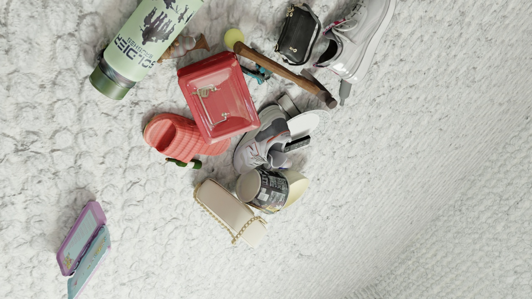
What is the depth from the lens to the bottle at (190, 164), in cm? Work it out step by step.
Edge pixels: (165, 159), (202, 165)
Real span across the view ≈ 9.3 cm
Span in pixels = √((202 − 165)² + (165 − 159)²) = 37 px
Focal length ≈ 380 px
Depth = focal length × real span ÷ span in pixels = 380 × 9.3 ÷ 37 = 95.5 cm
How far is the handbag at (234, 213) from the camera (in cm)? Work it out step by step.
Edge pixels: (195, 186), (260, 242)
Real span across the view ≈ 23.6 cm
Span in pixels = √((260 − 195)² + (242 − 186)²) = 86 px
Depth = focal length × real span ÷ span in pixels = 380 × 23.6 ÷ 86 = 104.3 cm
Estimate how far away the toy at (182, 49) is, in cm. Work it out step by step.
Edge pixels: (157, 60), (209, 47)
Real span across the view ≈ 10.0 cm
Span in pixels = √((209 − 157)² + (60 − 47)²) = 54 px
Depth = focal length × real span ÷ span in pixels = 380 × 10.0 ÷ 54 = 70.4 cm
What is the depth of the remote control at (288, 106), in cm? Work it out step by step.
Edge pixels: (279, 95), (296, 115)
Real span across the view ≈ 7.1 cm
Span in pixels = √((296 − 279)² + (115 − 95)²) = 26 px
Depth = focal length × real span ÷ span in pixels = 380 × 7.1 ÷ 26 = 103.8 cm
